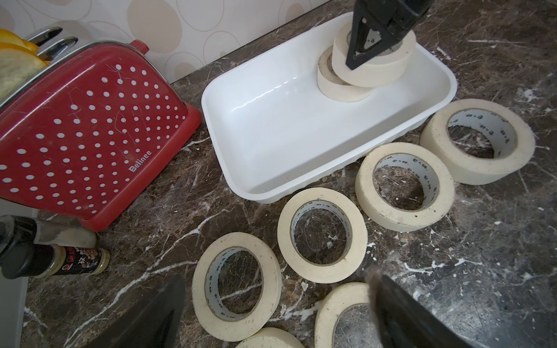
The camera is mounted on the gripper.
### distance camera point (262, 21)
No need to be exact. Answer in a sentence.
Point (262, 21) sits about 52 centimeters away.

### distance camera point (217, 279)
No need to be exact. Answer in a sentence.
Point (217, 279) sits about 29 centimeters away.

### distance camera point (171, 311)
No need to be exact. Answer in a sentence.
Point (171, 311) sits about 8 centimeters away.

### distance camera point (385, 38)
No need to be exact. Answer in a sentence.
Point (385, 38) sits about 22 centimeters away.

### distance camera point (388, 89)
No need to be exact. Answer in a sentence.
Point (388, 89) sits about 36 centimeters away.

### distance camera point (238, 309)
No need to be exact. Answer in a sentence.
Point (238, 309) sits about 27 centimeters away.

